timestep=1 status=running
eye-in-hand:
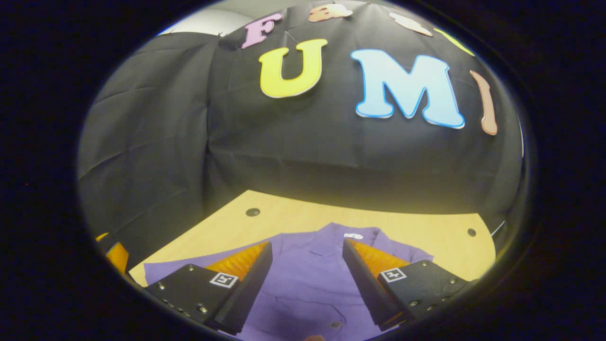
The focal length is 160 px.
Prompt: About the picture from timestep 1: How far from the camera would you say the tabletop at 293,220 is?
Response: Approx. 18.3 inches.

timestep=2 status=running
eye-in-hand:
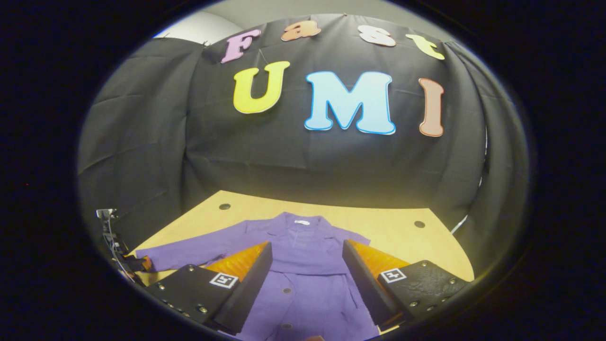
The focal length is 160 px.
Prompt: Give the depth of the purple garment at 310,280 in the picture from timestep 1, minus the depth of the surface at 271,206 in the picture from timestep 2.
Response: -15.0 inches.

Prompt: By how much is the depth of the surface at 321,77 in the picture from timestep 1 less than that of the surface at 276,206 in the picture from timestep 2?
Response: 8.1 inches.

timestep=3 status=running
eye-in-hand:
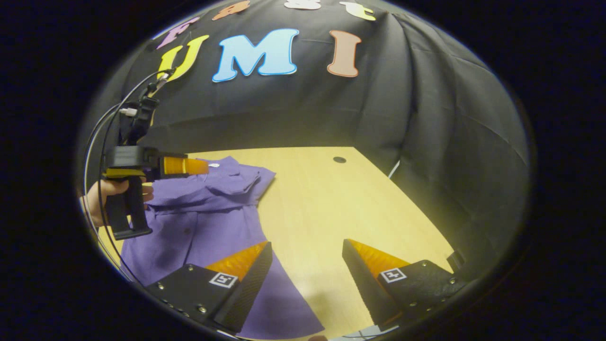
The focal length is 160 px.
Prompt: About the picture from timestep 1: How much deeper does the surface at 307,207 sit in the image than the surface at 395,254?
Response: Approx. 10.3 inches.

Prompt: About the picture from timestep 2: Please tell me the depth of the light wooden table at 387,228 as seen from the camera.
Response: Approx. 18.3 inches.

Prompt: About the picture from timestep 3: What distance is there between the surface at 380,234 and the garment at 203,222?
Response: Approx. 15.3 inches.

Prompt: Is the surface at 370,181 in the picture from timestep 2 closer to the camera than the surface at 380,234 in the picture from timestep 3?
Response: Nope.

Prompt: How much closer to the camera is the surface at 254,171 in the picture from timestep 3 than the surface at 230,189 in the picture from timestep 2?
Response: 11.7 inches.

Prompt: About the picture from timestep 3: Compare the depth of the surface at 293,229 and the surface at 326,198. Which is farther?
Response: The surface at 326,198.

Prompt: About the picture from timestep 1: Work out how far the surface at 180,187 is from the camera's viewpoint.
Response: Approx. 31.9 inches.

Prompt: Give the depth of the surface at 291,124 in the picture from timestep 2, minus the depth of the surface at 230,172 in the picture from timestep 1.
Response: -5.2 inches.

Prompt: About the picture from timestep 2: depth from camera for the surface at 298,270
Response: Approx. 11.2 inches.

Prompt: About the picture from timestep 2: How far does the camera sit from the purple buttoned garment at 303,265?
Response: Approx. 12.0 inches.

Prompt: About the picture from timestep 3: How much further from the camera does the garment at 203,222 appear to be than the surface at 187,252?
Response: Approx. 3.0 inches.

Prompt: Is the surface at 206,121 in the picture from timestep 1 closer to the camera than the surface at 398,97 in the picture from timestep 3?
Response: Nope.

